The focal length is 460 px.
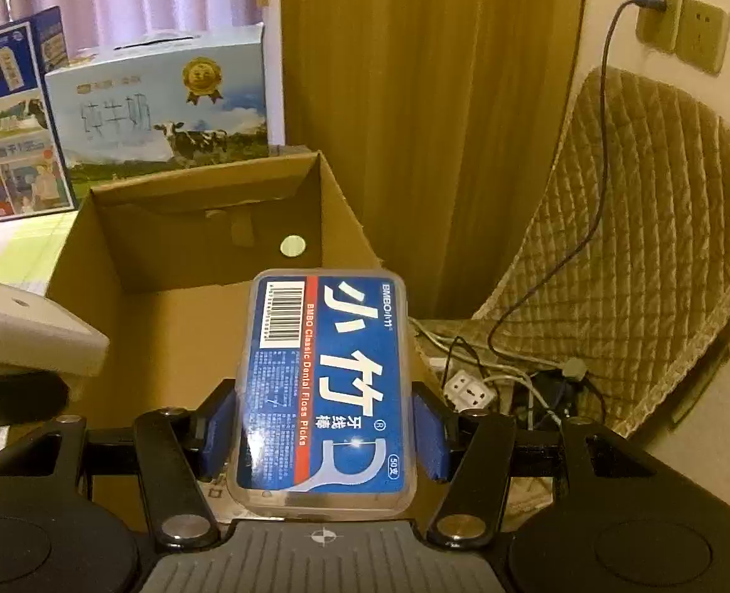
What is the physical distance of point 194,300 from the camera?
426 millimetres

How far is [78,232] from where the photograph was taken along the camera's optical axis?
314 millimetres

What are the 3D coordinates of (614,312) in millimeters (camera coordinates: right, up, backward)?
(350, -25, -593)

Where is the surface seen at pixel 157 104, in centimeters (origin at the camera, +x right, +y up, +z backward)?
(-23.7, 22.2, -47.3)

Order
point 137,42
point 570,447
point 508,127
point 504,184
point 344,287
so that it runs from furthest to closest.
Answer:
point 504,184, point 508,127, point 137,42, point 344,287, point 570,447

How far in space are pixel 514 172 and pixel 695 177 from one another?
400mm

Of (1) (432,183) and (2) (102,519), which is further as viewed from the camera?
(1) (432,183)

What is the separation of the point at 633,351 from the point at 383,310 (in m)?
0.541

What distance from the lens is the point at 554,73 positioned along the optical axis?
694 millimetres

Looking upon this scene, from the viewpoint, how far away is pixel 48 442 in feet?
0.250

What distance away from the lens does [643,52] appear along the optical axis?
52.9 cm

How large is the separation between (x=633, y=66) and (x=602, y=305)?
1.183 feet

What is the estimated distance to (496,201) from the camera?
849 millimetres

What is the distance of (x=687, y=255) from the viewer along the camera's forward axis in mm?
461

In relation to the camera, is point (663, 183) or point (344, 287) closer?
point (344, 287)

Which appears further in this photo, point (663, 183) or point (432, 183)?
point (432, 183)

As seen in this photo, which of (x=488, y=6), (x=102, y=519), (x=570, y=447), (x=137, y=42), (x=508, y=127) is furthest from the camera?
(x=508, y=127)

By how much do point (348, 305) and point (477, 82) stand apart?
66.3cm

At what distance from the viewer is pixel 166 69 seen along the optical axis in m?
0.449

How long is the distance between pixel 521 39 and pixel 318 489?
0.751m

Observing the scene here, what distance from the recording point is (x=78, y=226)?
0.315 meters

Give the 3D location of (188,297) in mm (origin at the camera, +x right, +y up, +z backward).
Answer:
(-168, -1, -429)

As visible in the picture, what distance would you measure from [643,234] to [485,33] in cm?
37.8
